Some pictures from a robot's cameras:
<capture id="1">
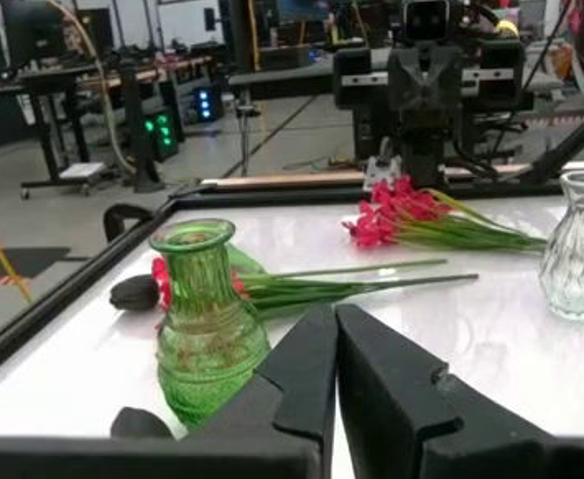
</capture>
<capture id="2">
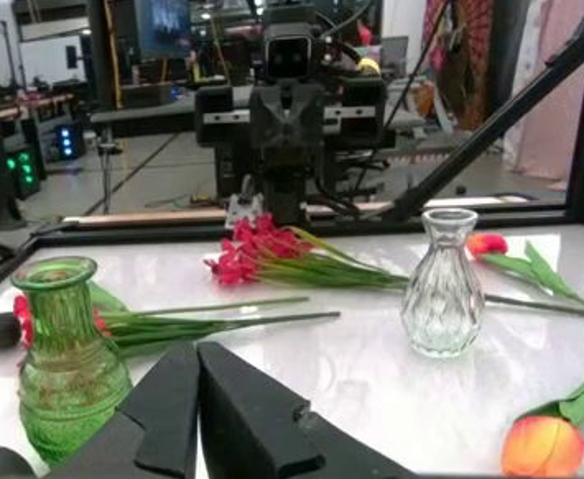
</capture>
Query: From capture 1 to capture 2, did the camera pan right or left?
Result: right
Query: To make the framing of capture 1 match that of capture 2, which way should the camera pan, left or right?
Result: right
